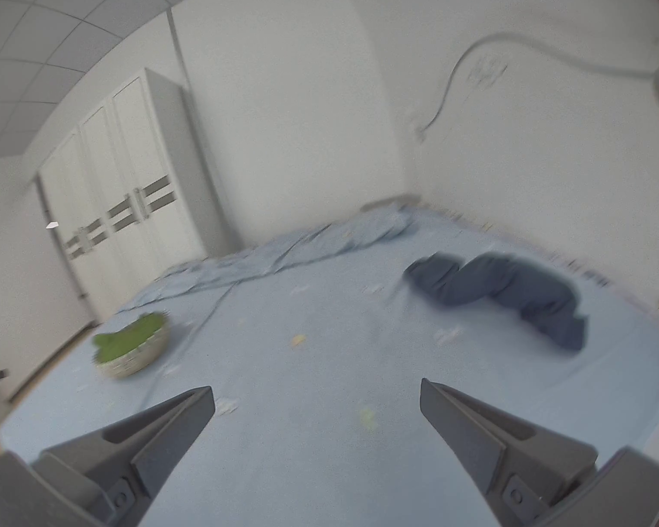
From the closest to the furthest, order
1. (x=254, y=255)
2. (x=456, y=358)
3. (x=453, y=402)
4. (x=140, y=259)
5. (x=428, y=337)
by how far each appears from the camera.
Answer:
1. (x=453, y=402)
2. (x=456, y=358)
3. (x=428, y=337)
4. (x=254, y=255)
5. (x=140, y=259)

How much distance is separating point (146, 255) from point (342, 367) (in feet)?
5.861

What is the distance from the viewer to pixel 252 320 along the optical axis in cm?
57.7

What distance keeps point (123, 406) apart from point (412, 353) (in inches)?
24.52

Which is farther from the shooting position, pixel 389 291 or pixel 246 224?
pixel 246 224

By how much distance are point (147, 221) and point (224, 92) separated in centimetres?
123.9

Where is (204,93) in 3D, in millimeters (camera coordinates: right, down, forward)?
(-1028, -1480, 1482)

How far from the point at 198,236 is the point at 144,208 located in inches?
19.11

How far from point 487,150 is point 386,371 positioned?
838 millimetres

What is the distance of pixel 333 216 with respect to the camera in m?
1.892

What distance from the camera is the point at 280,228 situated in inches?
75.26

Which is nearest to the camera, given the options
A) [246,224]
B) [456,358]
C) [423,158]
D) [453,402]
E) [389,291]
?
[453,402]

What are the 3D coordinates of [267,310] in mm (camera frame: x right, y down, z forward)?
(-176, 134, 612)

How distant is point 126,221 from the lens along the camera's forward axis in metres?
1.302

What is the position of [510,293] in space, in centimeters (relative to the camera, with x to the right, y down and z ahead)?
(32.9, 4.8, 34.2)

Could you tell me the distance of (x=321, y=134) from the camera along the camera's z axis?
5.540 ft

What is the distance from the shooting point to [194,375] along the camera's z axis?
399 mm

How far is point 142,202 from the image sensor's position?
49.95 inches

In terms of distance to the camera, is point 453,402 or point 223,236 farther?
point 223,236

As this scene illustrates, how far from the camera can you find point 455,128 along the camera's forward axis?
818mm

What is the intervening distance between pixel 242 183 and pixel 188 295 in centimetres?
120.9

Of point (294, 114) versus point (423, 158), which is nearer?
point (423, 158)

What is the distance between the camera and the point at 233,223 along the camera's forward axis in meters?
1.876
